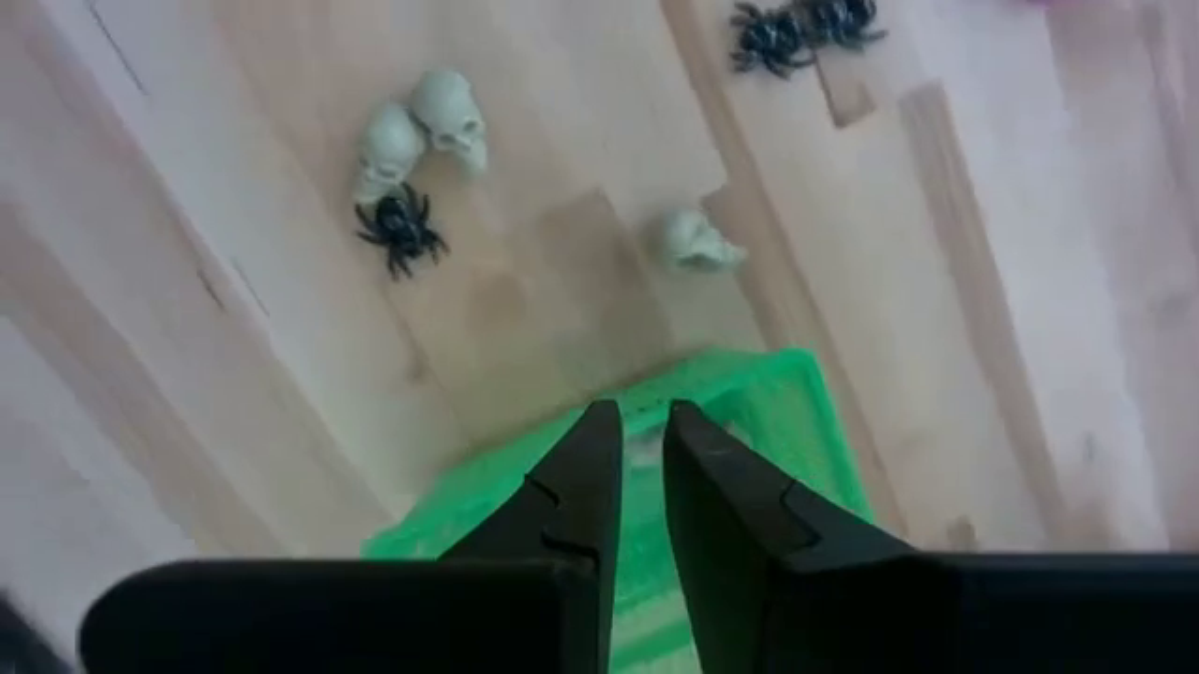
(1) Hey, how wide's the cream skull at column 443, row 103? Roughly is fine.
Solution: approx. 2 centimeters
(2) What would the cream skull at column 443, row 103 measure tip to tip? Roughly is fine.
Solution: approx. 3 centimeters
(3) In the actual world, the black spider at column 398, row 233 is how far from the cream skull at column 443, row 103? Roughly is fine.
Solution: approx. 5 centimeters
